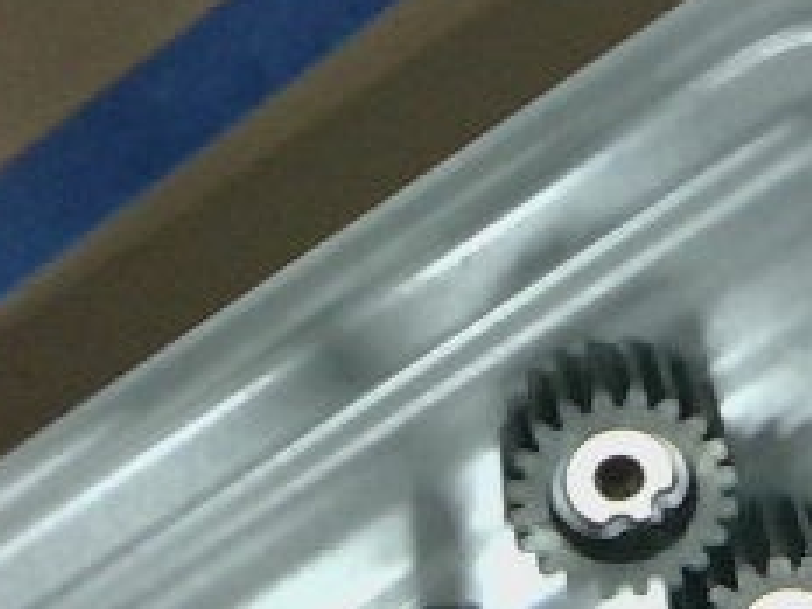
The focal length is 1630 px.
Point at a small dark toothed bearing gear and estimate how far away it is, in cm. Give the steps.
Position in the image: (617, 453)
Opposite edges: (619, 344), (619, 589)
Span in the image = 589 − 344 = 245 px
Real span ≈ 2.2 cm
Depth = focal length × real span / span in the image = 1630 × 2.2 / 245 = 14.6 cm
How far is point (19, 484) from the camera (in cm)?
15.1
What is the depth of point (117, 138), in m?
0.153
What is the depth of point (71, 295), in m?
0.156
